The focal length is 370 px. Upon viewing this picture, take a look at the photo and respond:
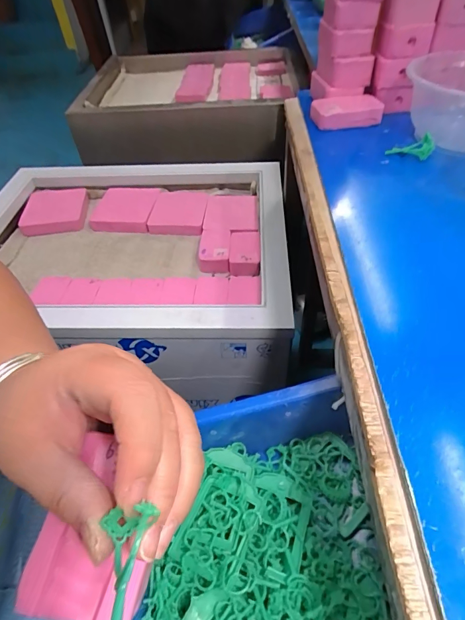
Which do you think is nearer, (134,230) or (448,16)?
(448,16)

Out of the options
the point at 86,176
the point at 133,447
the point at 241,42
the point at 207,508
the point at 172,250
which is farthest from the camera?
the point at 241,42

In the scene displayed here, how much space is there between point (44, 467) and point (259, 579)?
180 millimetres

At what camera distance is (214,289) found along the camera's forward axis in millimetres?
525

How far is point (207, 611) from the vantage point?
0.780 feet

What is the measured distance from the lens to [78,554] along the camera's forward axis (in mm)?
156

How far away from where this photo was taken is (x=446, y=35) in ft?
1.288

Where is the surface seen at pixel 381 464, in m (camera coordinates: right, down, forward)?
(0.072, 0.074, 0.177)

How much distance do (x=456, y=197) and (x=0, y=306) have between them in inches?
14.68

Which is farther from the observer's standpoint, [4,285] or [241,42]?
[241,42]

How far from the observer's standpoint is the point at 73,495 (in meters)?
0.134

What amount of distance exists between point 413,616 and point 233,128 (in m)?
0.814

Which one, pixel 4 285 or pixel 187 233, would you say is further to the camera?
pixel 187 233

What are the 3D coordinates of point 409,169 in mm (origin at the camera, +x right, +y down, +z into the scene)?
(168, -133, 350)

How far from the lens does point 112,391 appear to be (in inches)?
5.32

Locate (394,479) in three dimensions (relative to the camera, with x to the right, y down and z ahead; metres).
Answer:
(0.075, 0.079, 0.172)

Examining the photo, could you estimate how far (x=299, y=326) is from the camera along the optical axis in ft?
3.696

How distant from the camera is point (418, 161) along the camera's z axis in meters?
0.356

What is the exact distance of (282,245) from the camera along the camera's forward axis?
0.532 metres

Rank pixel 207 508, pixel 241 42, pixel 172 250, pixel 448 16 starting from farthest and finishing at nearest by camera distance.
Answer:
1. pixel 241 42
2. pixel 172 250
3. pixel 448 16
4. pixel 207 508

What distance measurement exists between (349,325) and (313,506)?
148mm

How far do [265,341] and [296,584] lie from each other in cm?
25.3

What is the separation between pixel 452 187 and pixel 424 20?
7.38 inches
